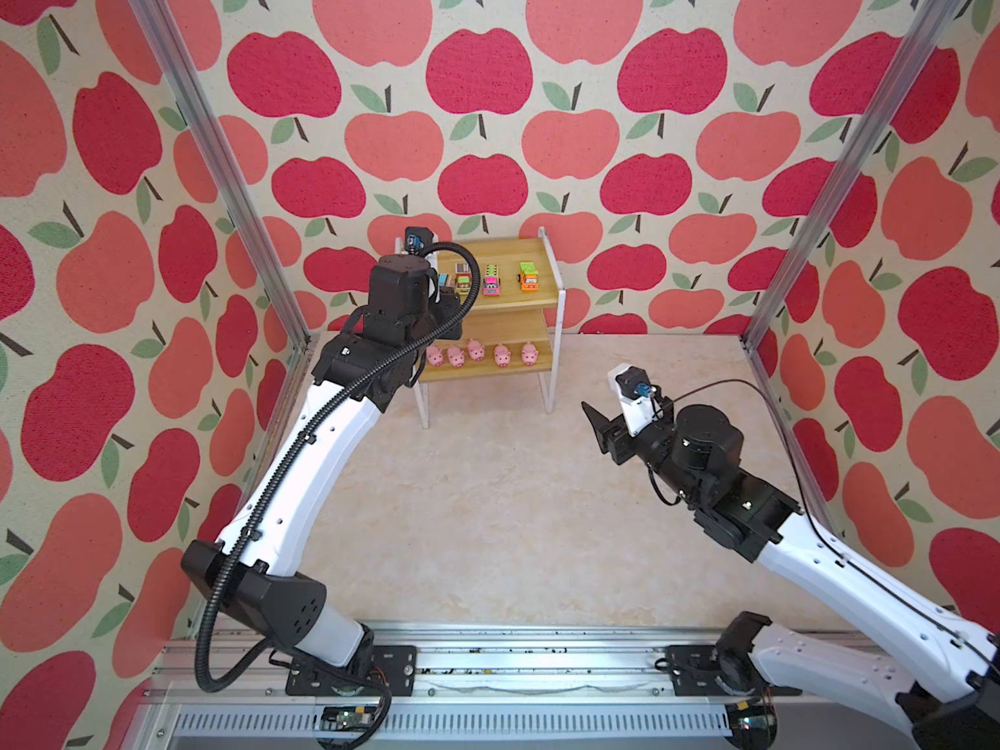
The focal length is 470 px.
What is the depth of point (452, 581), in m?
0.850
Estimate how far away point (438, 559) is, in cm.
87.0
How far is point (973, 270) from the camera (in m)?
0.689
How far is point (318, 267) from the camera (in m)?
1.103
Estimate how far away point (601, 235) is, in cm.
106.3
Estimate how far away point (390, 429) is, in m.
1.054
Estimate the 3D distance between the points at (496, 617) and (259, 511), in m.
0.526
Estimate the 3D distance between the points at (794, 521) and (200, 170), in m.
1.106
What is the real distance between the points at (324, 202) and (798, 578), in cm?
102.7
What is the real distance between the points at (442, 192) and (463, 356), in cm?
34.9
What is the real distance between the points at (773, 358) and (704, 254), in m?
0.326
